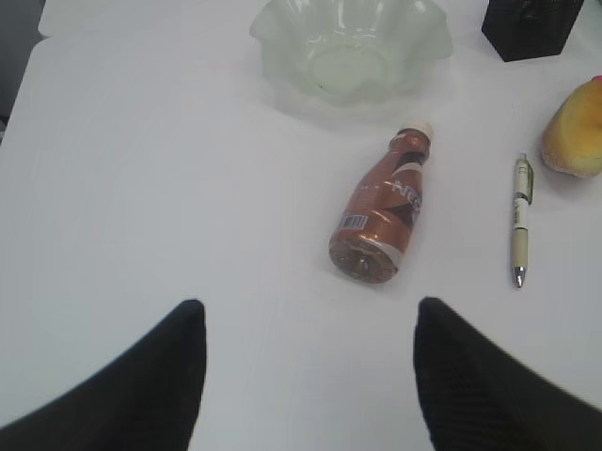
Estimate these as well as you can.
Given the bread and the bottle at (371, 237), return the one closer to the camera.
the bottle
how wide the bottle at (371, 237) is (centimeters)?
5.5 centimetres
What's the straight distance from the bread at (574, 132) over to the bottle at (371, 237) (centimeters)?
20.9 centimetres
